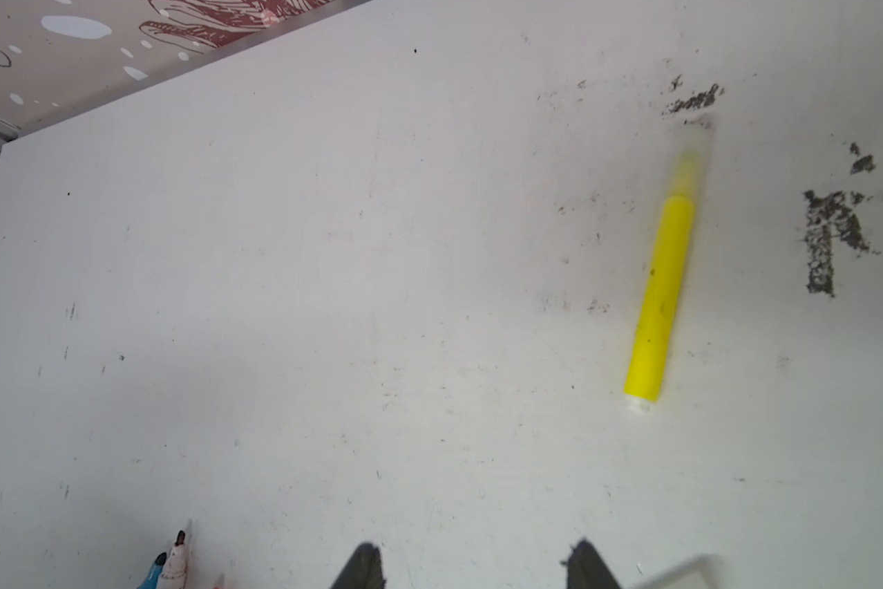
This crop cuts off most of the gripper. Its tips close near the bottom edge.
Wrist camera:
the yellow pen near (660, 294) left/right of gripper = right
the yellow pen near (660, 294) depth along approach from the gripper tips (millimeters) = 137
